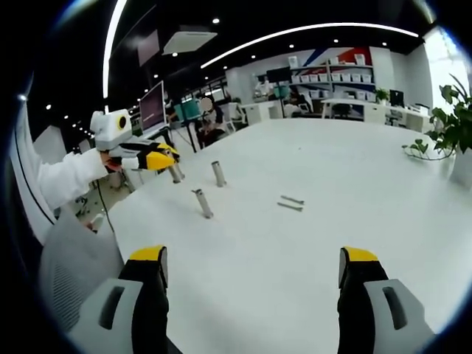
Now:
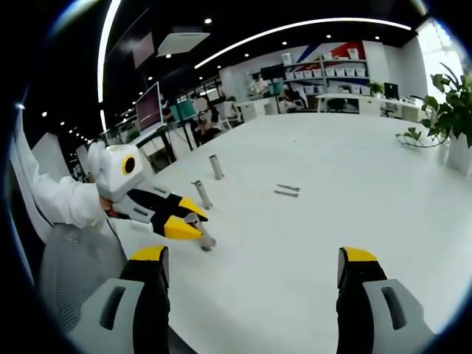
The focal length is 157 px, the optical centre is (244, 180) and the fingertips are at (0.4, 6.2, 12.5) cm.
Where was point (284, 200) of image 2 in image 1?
[288, 212]
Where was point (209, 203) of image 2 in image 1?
[210, 213]
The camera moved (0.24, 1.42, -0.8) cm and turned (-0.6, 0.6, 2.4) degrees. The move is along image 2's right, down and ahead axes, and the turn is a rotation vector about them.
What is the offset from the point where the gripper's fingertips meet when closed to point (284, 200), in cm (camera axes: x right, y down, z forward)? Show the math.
Same point in image 1: (288, 212)
Lens distortion: small
Corrected for the turn = (288, 212) rotated by (0.6, -0.6, -2.4) degrees = (287, 208)
Disparity in y = 208 - 200 = 8 px, too small to triangulate
Depth: about 27.8 cm
Right of the camera: about 7.3 cm
Down from the camera: about 3.7 cm
From the fingertips = (right, down, depth) - fingertips = (7.3, 3.7, 27.8) - (0.4, 6.2, 12.5) = (6.9, -2.5, 15.3) cm
Between the fingers? no
